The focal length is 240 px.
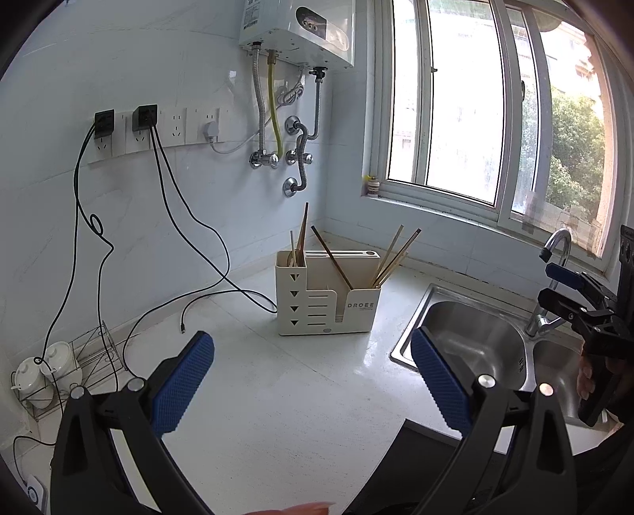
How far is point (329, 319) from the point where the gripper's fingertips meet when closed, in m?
0.381

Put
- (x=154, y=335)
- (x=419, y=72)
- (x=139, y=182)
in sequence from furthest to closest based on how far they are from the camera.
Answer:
(x=419, y=72)
(x=154, y=335)
(x=139, y=182)

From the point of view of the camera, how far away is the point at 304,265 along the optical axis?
0.456m

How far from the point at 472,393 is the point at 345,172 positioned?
90.3 centimetres

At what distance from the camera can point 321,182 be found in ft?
2.987

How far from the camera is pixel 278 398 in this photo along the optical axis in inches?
14.66

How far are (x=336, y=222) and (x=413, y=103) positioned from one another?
58.0 cm

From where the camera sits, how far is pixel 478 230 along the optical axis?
0.656m

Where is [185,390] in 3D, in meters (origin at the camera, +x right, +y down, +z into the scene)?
(-0.052, 0.050, 0.079)

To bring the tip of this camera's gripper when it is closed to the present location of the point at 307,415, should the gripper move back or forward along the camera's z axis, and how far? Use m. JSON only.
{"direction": "forward", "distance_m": 0.216}

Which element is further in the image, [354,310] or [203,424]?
[354,310]

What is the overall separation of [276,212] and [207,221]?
10.11 inches

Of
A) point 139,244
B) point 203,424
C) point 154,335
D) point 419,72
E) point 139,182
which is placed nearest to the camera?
point 203,424

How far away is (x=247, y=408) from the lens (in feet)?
1.140

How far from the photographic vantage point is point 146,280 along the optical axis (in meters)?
0.473

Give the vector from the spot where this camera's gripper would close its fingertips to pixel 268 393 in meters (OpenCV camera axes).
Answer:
(-0.080, 0.189, 0.251)

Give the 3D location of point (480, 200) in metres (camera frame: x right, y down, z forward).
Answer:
(0.590, -0.232, 0.696)

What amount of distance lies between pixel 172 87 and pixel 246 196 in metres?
0.370

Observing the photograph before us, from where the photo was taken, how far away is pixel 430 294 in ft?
2.247

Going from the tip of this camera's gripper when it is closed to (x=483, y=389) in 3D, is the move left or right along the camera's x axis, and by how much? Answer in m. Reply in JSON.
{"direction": "right", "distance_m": 0.058}

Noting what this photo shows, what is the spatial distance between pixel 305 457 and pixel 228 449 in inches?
4.62

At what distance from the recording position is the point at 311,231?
0.954m

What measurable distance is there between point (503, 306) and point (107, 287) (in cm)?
111.4

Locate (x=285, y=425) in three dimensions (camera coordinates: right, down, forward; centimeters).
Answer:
(-4.5, 25.4, 32.5)

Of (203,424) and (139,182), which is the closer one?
(203,424)

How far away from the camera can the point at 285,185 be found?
0.753 meters

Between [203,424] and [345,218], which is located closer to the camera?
[203,424]
